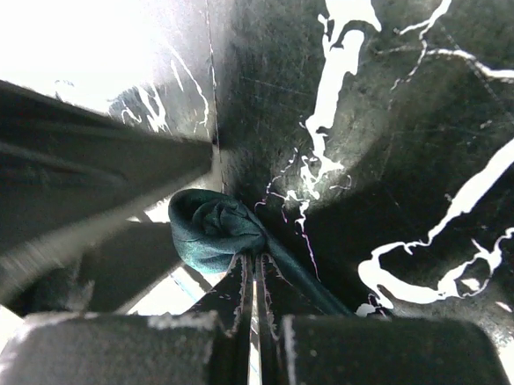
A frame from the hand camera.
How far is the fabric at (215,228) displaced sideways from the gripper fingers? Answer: left by 1.6cm
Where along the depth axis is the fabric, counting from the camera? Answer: 13.9cm
